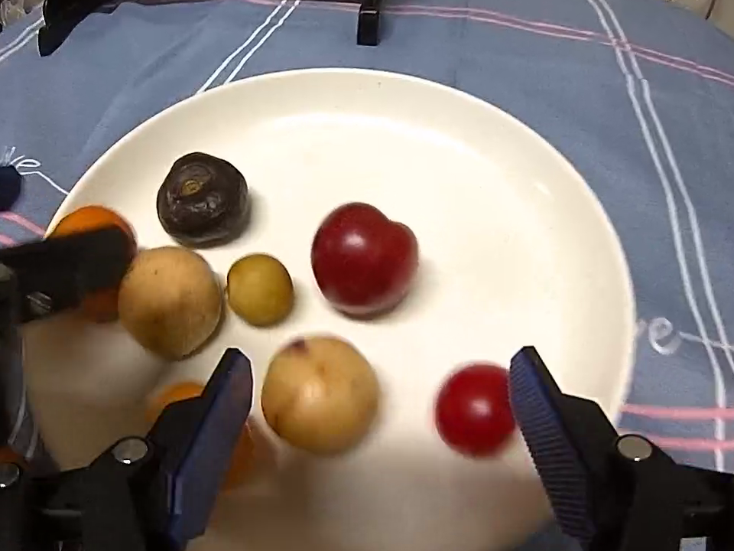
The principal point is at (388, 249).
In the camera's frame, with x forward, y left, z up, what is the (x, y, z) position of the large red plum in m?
[0.167, 0.007, -0.008]
